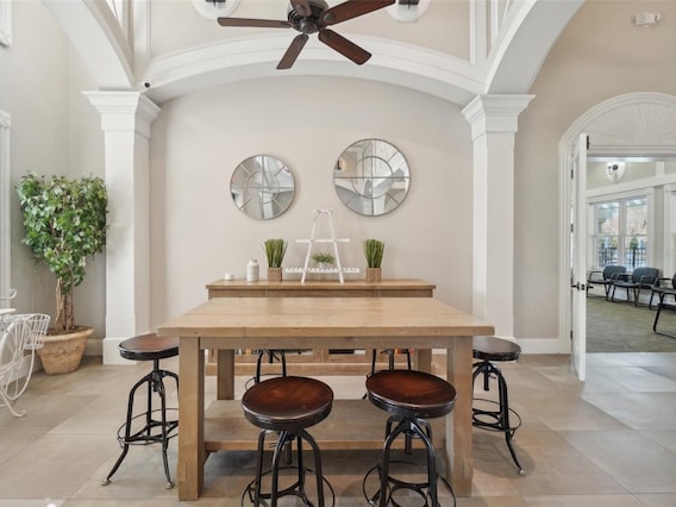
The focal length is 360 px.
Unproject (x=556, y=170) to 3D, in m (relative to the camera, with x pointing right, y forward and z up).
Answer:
(2.54, 4.33, 0.97)

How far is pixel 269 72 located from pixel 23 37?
7.89 ft

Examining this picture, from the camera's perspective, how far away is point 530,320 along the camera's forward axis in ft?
14.3

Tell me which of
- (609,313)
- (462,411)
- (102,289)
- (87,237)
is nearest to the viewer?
(462,411)

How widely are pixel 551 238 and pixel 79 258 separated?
514cm

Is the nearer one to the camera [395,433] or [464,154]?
[395,433]

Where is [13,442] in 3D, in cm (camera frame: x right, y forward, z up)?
(-217, 236, -126)

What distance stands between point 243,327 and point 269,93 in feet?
11.1

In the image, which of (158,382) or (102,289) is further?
(102,289)

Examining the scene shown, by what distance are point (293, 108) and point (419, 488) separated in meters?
3.91

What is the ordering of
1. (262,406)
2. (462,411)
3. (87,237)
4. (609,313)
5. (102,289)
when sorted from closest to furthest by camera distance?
(262,406) < (462,411) < (87,237) < (102,289) < (609,313)

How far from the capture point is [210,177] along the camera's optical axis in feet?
14.0

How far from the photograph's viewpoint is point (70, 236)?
3.45 metres

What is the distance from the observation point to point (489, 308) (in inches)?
162

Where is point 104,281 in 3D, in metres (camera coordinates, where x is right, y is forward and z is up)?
(-2.75, 4.19, -0.33)

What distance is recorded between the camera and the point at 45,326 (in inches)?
111

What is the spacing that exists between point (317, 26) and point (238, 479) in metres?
2.83

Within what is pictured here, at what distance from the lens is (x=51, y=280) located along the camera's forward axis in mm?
3894

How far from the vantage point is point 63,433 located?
2466mm

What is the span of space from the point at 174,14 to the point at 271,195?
217 cm

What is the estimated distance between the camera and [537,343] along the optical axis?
4335mm

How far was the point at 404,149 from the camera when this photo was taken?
4.34 m

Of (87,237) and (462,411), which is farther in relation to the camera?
(87,237)
